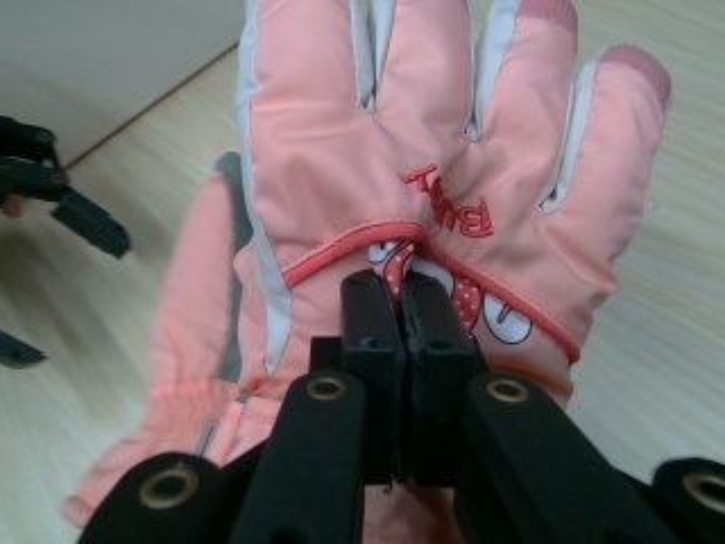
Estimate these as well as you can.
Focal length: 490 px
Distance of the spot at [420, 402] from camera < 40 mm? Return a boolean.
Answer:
False
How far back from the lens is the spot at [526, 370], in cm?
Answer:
10.7 cm.
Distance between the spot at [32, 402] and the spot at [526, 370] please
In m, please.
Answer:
0.258 m.
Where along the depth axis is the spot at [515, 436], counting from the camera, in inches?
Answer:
2.4 in.
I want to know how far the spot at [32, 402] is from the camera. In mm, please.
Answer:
251 mm.
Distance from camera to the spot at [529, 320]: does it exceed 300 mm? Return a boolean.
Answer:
False
